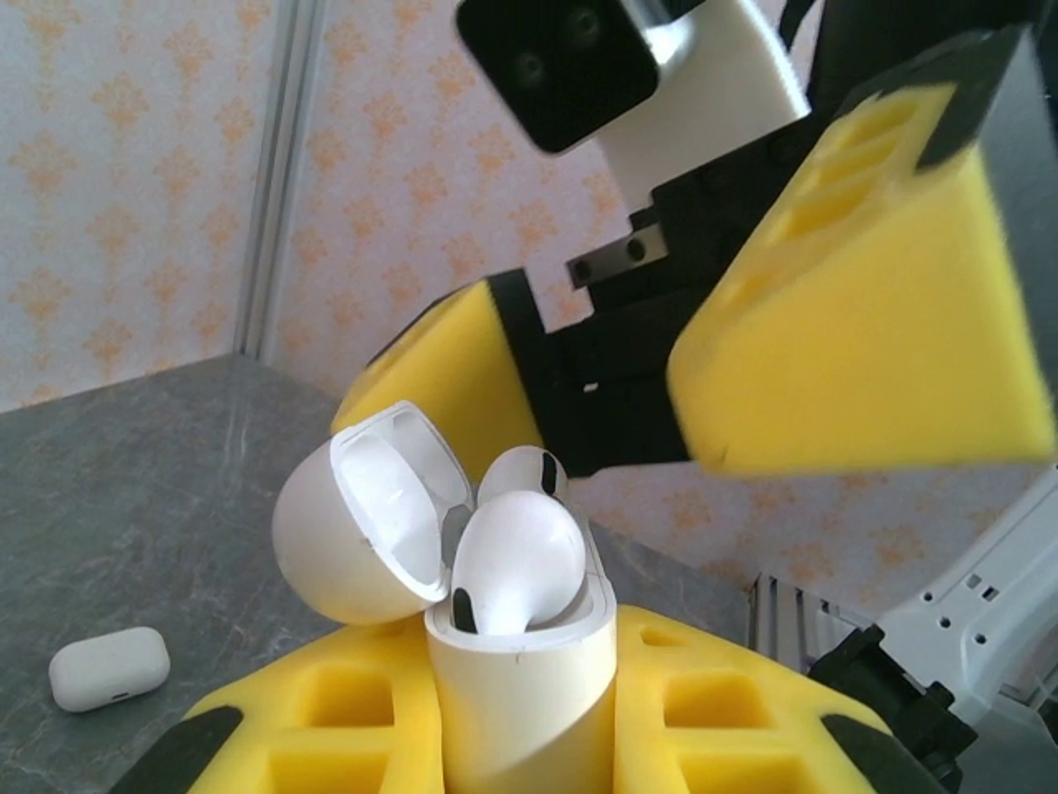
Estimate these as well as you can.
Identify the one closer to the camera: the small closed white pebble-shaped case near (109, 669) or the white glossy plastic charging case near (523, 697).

The white glossy plastic charging case is closer to the camera.

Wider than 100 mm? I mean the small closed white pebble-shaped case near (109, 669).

no

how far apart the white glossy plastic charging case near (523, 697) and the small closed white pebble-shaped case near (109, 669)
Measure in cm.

Straight line: 41.8 cm.

